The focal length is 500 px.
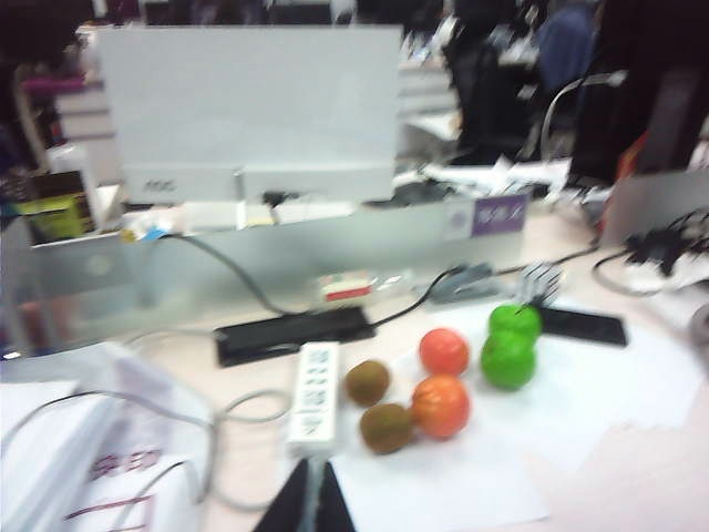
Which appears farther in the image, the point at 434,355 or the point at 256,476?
the point at 434,355

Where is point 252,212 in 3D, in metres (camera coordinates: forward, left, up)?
(1.025, 0.228, 0.112)

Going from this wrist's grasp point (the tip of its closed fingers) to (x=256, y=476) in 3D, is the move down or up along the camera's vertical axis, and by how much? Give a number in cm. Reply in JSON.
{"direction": "down", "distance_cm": 21.3}

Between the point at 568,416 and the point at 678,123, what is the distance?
76.3 centimetres

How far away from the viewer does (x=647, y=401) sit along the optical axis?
0.713 metres

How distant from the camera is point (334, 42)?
906 mm

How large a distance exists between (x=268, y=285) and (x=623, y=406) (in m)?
0.599

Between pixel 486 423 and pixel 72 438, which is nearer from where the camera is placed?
pixel 72 438

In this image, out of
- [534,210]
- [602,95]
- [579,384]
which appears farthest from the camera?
[534,210]

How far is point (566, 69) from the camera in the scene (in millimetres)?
3510

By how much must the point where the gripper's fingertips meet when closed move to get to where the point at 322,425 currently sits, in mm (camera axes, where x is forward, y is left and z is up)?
(537, 42, -160)

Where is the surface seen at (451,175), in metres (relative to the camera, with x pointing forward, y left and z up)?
(1.595, -0.277, 0.291)

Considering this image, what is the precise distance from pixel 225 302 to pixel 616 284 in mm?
755

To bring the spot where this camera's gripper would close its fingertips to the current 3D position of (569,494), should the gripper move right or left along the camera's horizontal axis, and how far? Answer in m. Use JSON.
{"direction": "right", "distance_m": 0.246}

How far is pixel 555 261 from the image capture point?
1.092 metres

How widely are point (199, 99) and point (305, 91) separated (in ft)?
0.636

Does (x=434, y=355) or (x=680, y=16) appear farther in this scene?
(x=680, y=16)

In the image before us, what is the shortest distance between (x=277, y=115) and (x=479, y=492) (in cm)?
72.4

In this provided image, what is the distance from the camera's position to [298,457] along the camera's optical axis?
62.4 cm

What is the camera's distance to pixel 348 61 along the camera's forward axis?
92.2cm

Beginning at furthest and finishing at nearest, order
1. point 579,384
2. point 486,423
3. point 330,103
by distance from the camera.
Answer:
1. point 330,103
2. point 579,384
3. point 486,423

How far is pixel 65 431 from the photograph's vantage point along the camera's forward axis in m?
0.557

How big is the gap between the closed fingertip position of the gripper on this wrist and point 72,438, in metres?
0.572

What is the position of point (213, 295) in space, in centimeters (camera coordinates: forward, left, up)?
(89.0, 26.7, -5.0)

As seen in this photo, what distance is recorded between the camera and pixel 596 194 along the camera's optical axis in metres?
1.365

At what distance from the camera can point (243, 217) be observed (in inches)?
39.43

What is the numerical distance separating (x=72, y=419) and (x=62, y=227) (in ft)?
1.629
